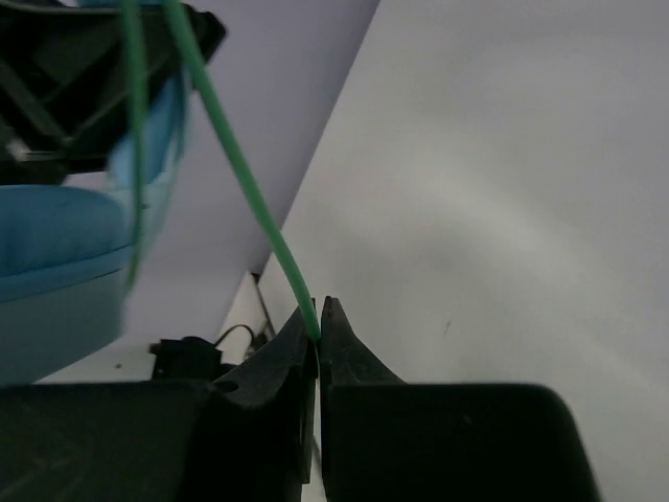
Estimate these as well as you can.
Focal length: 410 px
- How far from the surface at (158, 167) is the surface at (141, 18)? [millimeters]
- Close to 67 mm.
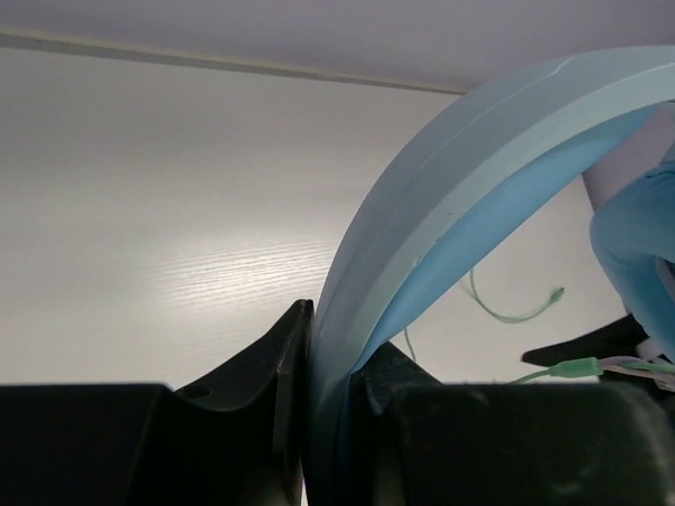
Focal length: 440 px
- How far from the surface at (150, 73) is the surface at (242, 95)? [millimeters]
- Close to 106 mm.
